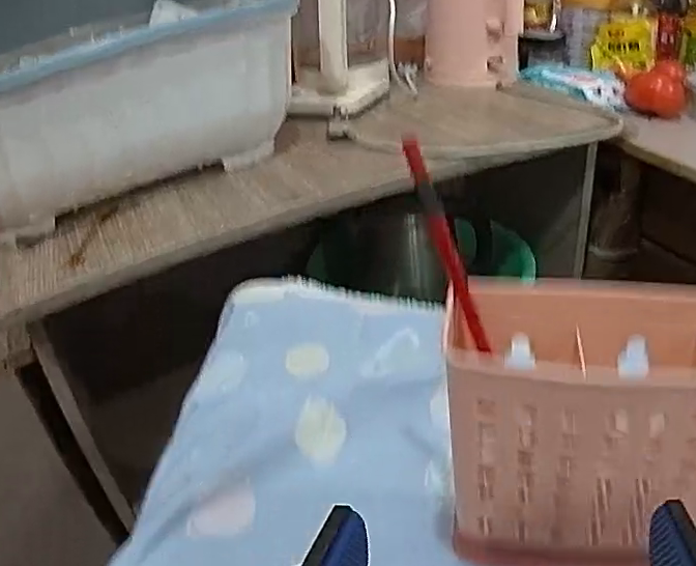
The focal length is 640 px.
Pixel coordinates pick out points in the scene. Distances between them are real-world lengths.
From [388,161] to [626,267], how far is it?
0.548 meters

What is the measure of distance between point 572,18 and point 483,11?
0.251m

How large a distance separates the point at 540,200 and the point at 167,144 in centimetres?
56.6

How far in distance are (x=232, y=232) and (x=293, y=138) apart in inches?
9.39

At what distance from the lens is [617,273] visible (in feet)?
3.358

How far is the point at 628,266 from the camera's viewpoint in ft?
3.320

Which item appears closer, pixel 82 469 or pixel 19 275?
pixel 19 275

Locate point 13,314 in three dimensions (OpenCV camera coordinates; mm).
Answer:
(-299, 19, 509)

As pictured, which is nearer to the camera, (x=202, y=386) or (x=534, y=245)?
(x=202, y=386)

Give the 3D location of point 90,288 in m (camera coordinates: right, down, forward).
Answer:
(-0.233, 0.000, 0.541)

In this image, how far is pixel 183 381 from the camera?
95.0 cm

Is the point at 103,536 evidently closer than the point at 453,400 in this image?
No

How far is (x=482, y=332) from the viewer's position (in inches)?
11.71

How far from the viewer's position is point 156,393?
3.056 feet

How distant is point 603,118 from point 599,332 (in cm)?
58.8

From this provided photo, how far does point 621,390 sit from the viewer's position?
23.5cm

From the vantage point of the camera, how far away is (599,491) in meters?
0.272

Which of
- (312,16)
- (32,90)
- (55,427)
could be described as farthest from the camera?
(312,16)

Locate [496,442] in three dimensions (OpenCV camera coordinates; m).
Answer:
(0.065, 0.071, 0.273)

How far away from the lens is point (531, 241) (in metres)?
0.988

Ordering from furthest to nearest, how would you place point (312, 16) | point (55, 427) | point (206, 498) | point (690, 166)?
point (312, 16)
point (690, 166)
point (55, 427)
point (206, 498)

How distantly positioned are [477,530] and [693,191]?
0.742 metres

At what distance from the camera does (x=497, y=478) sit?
11.25 inches
